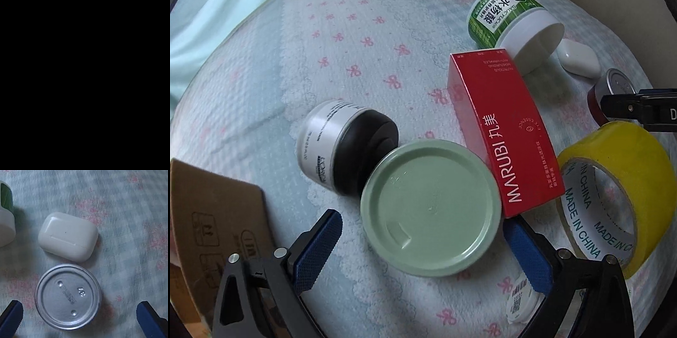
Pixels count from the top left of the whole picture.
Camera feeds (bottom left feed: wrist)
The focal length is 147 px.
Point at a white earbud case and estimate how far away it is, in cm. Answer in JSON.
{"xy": [68, 236], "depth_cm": 13.9}
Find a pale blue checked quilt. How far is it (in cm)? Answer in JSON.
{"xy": [126, 199], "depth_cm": 16.2}
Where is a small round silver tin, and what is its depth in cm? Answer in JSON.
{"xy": [68, 296], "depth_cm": 11.1}
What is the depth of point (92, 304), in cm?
10.8
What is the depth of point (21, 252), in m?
0.15
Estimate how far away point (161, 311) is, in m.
0.14
